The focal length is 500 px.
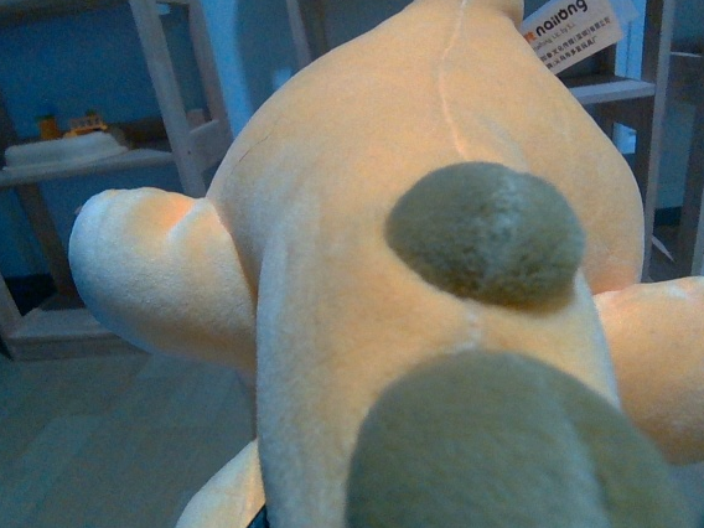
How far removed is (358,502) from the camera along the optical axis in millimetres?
62

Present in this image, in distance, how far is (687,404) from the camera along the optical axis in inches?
3.94

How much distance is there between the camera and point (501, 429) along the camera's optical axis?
0.059 metres

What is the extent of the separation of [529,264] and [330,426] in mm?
36

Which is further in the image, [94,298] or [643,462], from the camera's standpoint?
[94,298]

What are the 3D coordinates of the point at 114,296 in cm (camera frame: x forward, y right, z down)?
(11.3, -5.5, 0.8)

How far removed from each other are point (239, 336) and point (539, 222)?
0.232ft

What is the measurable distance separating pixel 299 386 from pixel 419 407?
0.064 feet

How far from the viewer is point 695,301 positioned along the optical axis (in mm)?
109

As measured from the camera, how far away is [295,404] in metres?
0.074

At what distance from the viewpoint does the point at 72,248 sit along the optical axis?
12.1 centimetres

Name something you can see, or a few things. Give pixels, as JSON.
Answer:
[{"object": "white tag", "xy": [574, 17]}, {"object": "yellow-orange plush animal", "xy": [357, 243]}]

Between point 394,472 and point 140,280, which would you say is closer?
point 394,472

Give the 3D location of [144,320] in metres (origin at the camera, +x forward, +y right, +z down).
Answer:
(0.114, -0.048, 0.013)

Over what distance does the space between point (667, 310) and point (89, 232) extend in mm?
134

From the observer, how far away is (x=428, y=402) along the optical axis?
0.064 meters

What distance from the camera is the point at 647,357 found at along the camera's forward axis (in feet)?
0.341

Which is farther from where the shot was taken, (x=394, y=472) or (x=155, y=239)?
(x=155, y=239)
